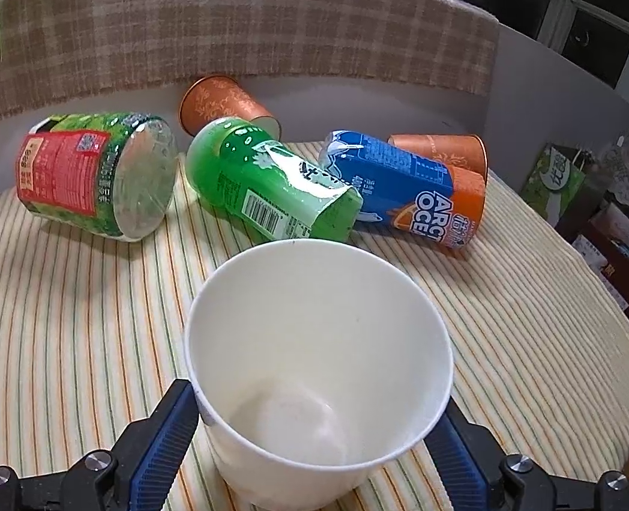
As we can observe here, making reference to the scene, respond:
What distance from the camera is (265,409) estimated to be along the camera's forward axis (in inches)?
5.84

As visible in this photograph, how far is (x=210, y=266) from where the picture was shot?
9.07 inches

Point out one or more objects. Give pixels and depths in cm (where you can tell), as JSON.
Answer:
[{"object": "blue-and-orange carton", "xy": [412, 194], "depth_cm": 25.3}, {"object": "green bottle", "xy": [267, 182], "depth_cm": 21.9}, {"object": "plaid backrest", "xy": [183, 32], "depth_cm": 27.9}, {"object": "clear green-and-red jar", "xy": [99, 182]}, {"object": "white paper cup", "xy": [316, 368], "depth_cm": 14.9}]

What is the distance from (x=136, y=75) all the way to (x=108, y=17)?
6.7cm

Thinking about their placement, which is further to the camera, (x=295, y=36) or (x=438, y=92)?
(x=438, y=92)

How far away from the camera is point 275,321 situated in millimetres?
135

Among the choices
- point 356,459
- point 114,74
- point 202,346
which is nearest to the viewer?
point 202,346

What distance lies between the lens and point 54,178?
0.595 feet

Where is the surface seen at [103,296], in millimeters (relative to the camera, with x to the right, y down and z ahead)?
(-127, 23, 196)

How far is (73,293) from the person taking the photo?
193 mm

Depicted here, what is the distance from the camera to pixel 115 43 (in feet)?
0.84

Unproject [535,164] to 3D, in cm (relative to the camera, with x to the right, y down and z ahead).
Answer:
(48.1, -20.9, 69.1)

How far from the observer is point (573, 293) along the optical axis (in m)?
0.29

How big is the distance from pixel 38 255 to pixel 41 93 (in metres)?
0.17

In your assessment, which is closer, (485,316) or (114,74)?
(485,316)

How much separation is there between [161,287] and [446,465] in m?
0.18

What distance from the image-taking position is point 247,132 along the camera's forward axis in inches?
9.35

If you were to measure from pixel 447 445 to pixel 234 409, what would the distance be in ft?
0.30
